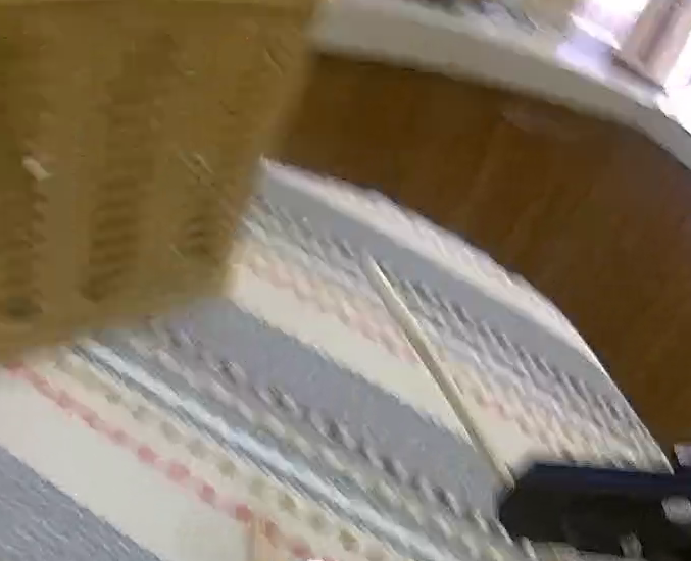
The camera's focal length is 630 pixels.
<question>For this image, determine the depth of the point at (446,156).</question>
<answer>approximately 72 centimetres</answer>
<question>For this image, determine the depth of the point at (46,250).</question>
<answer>approximately 21 centimetres</answer>
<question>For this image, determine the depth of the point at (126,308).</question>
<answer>approximately 25 centimetres</answer>
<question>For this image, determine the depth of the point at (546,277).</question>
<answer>approximately 107 centimetres</answer>
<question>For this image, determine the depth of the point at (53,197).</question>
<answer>approximately 20 centimetres</answer>
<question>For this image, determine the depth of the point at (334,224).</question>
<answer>approximately 38 centimetres</answer>
